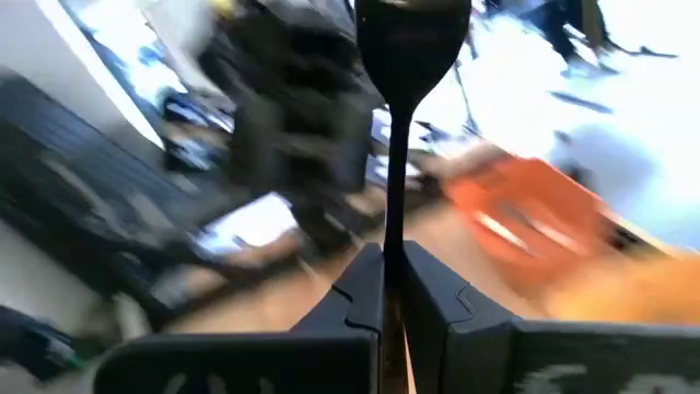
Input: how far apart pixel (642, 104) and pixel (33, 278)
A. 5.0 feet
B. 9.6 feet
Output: B.
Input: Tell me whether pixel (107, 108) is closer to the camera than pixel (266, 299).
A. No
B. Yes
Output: A.
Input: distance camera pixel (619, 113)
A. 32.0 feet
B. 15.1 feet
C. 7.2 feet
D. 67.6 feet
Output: C.
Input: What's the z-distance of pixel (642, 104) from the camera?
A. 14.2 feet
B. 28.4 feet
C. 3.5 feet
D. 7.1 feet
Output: D.
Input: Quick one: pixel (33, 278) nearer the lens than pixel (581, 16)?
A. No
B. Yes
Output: B.
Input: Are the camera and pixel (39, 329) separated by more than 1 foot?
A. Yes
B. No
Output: A.
